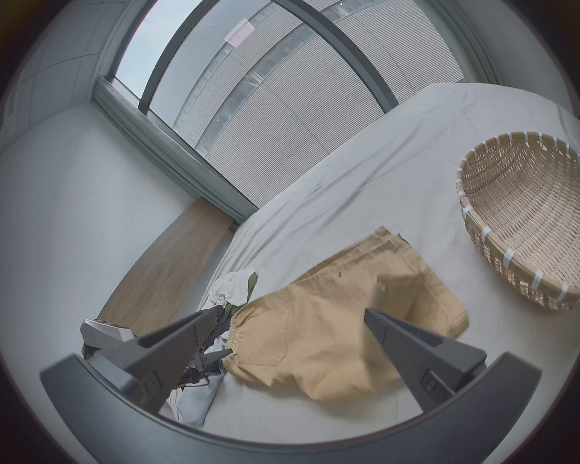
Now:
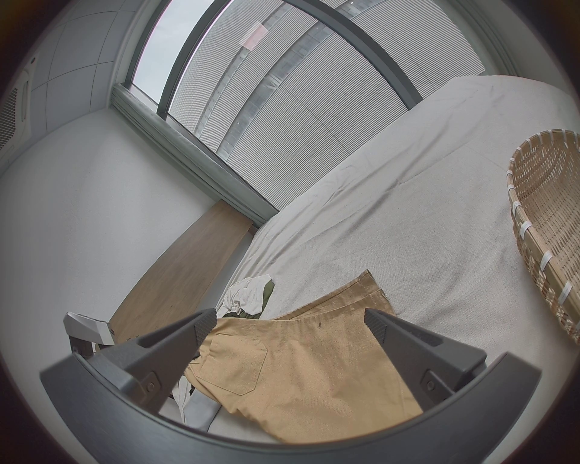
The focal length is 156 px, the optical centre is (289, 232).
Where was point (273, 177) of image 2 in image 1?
[253, 175]
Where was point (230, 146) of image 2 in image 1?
[208, 142]
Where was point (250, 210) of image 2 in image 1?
[230, 208]
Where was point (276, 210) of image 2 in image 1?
[256, 208]
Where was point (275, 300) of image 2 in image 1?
[260, 290]
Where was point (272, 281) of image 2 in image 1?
[255, 273]
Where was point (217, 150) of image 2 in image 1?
[195, 147]
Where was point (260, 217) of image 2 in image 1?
[240, 215]
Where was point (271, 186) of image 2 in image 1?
[251, 184]
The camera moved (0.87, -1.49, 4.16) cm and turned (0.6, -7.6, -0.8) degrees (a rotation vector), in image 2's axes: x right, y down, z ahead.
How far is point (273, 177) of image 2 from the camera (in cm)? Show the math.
Match in image 1: (253, 175)
Lens distortion: small
With the camera's turn undone = (253, 175) rotated by (-0.6, 7.6, 0.8) degrees = (275, 178)
Shift in x = 275 - 273 = 2 px, too small to triangulate
Depth ~ 129.5 cm
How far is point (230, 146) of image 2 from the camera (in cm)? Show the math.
Match in image 1: (208, 142)
Lens distortion: too large to triangulate
Depth ~ 121.5 cm
